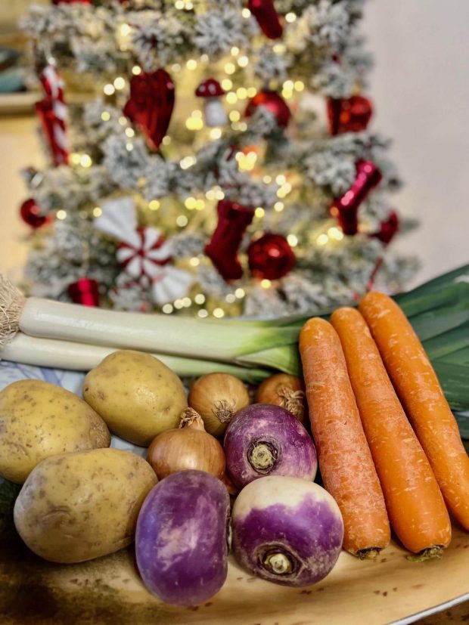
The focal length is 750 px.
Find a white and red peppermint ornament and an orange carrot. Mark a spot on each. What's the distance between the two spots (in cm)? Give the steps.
White and red peppermint ornament: at (143, 251), depth ≈ 83.0 cm
Orange carrot: at (392, 442), depth ≈ 51.6 cm
Difference across the image ≈ 26.3 cm
Depth difference = 83.0 − 51.6 = 31.4 cm
Total distance = √(difference across the image² + depth difference²) = √(26.3² + 31.4²) = 41.0 cm
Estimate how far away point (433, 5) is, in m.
1.106
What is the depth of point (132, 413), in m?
0.535
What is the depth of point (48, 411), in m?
0.502
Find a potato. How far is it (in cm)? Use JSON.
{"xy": [82, 503], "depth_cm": 45.7}
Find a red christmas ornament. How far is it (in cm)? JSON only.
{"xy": [54, 114], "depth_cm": 82.5}
